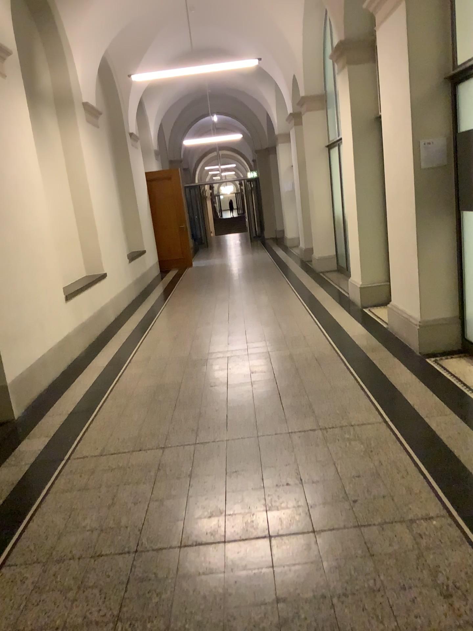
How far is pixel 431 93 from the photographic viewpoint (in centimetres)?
409

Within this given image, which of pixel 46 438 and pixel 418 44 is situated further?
pixel 418 44

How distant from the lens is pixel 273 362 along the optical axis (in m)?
4.76

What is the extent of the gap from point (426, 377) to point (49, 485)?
8.96 ft

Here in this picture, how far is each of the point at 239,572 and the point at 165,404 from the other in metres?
2.05

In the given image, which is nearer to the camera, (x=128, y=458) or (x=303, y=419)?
(x=128, y=458)

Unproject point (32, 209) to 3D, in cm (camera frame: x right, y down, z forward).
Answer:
(-189, -96, 483)

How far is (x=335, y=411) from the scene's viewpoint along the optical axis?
356 cm

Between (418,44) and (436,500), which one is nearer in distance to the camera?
(436,500)

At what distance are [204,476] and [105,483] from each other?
22.1 inches

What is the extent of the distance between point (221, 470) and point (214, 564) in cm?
78

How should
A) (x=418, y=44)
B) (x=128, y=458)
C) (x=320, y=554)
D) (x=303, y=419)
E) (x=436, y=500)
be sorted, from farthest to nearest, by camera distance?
(x=418, y=44)
(x=303, y=419)
(x=128, y=458)
(x=436, y=500)
(x=320, y=554)

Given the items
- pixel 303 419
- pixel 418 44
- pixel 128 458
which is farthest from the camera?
pixel 418 44

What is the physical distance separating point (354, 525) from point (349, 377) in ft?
6.27

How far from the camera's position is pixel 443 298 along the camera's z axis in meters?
4.46

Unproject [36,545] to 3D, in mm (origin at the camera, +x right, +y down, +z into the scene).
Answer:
(-944, 1088, 2473)

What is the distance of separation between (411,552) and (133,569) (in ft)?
3.80

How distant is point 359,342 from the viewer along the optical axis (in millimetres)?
4945

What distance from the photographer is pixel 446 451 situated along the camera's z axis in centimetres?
285

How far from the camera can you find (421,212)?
4.27 meters

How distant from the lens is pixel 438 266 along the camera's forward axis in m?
4.39

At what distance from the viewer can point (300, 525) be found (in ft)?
7.83

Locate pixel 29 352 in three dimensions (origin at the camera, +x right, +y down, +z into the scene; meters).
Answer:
(-1.79, 0.33, 4.52)
